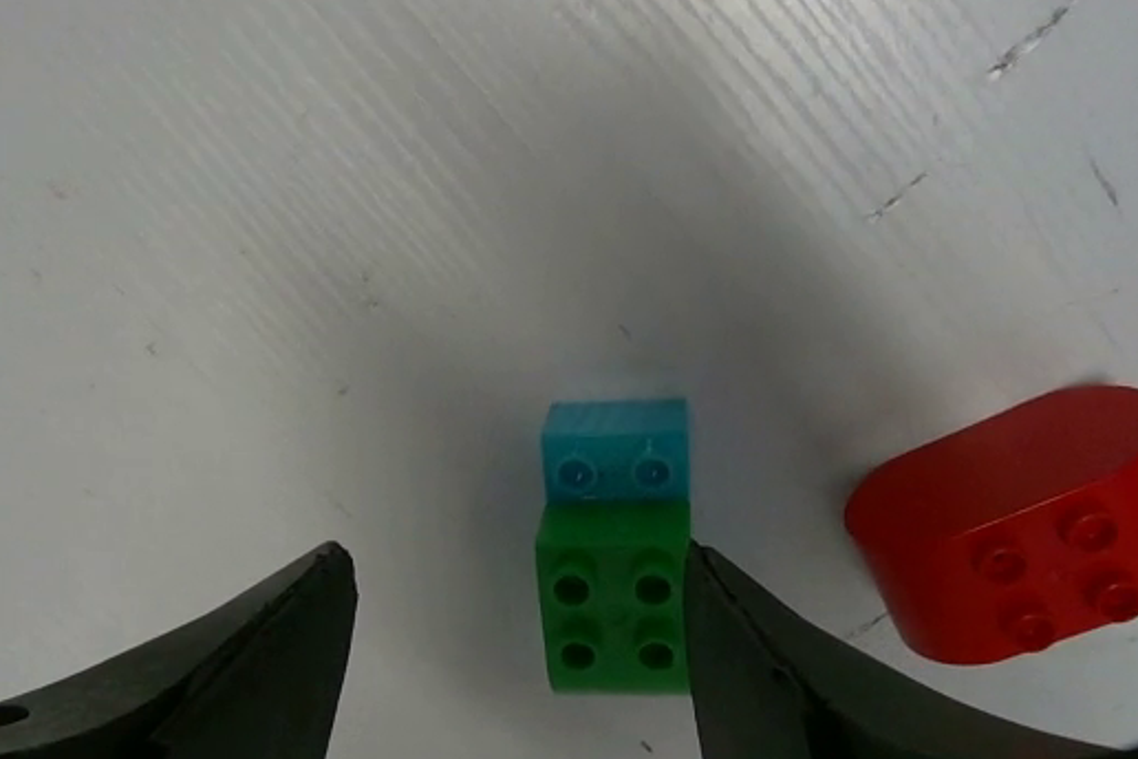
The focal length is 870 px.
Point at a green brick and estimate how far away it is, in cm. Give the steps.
Pixel: (609, 561)
Edge pixels: (613, 504), (613, 691)
Span in the image = 691 - 504 = 187 px
Real span ~ 4.0 cm
Depth = focal length * real span / span in the image = 870 * 4.0 / 187 = 18.6 cm
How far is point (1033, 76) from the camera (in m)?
0.161
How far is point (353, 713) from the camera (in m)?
0.250
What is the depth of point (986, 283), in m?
0.178
